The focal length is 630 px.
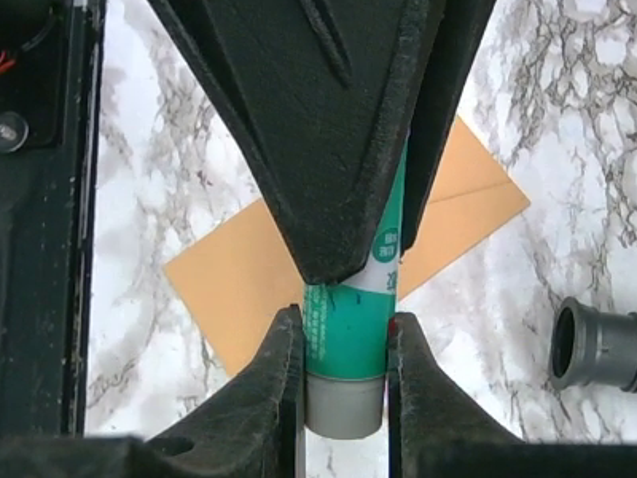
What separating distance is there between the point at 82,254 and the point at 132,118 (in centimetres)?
10.1

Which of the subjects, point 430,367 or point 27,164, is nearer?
point 430,367

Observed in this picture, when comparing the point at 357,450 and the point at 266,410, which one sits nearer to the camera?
the point at 266,410

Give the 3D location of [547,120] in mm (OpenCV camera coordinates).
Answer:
(153, -80, 406)

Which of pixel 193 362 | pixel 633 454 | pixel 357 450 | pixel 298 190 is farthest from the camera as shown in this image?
pixel 193 362

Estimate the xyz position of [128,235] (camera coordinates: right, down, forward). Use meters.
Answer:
(-0.127, -0.003, 0.437)

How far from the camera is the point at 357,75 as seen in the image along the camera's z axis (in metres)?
0.10

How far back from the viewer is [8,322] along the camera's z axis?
434mm

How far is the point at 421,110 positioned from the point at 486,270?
0.29m

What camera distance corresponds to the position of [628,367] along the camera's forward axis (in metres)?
0.32

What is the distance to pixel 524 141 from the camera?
405 millimetres

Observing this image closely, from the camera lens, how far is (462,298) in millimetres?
390

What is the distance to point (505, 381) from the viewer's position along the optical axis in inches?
14.74

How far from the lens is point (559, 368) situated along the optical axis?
35.7cm

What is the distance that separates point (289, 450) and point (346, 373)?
0.131 feet

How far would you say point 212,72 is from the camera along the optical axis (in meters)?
0.11

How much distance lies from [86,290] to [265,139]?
0.35m

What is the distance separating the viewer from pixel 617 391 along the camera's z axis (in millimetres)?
362

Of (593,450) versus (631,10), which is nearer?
(593,450)

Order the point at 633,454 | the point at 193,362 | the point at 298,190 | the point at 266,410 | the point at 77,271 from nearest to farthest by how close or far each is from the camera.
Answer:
the point at 633,454 < the point at 266,410 < the point at 298,190 < the point at 193,362 < the point at 77,271

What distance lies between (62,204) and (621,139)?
38.0 centimetres

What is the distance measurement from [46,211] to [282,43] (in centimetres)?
38.4

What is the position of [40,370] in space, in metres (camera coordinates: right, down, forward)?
(-0.179, 0.086, 0.423)
